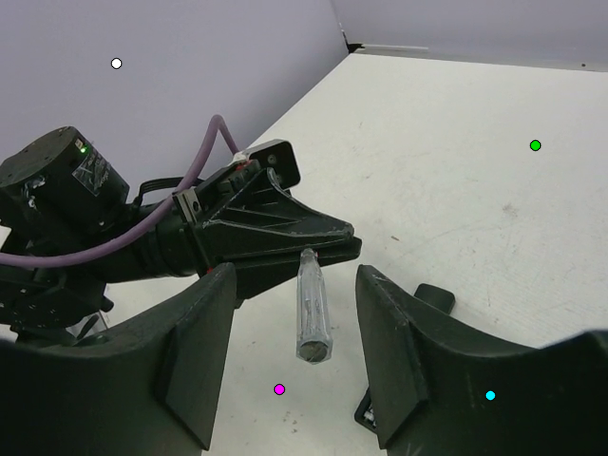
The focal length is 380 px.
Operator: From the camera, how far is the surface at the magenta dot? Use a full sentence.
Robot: The surface at the magenta dot appears at a camera distance of 388 mm.
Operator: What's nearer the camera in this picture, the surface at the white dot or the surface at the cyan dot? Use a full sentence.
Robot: Comparing how far the surface at the white dot and the surface at the cyan dot are from the camera, the nearer is the surface at the cyan dot.
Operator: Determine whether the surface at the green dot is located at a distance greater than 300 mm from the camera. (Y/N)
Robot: Y
